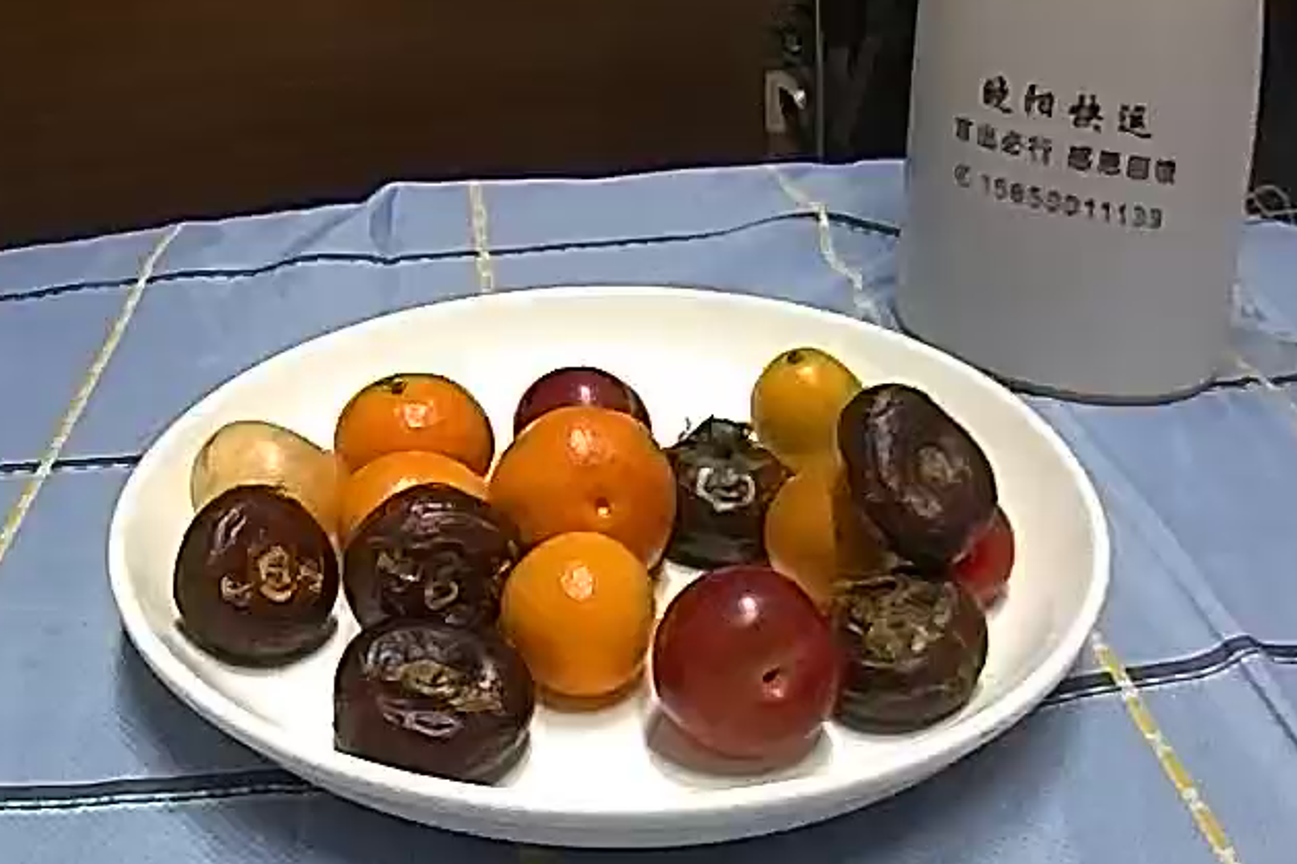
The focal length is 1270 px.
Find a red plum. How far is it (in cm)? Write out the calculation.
Pixel: (743, 660)
Edge pixels: (677, 596), (814, 734)
Size in the image = √((814 − 677)² + (734 − 596)²) = 194 px
Actual size ≈ 4.0 cm
Distance = focal length × actual size ÷ size in the image = 1270 × 4.0 ÷ 194 = 26.2 cm
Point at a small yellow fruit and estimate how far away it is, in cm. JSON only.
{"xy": [801, 399], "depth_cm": 35.3}
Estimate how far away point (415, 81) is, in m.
1.102
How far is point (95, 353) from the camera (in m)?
0.498
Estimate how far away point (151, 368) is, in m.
0.484
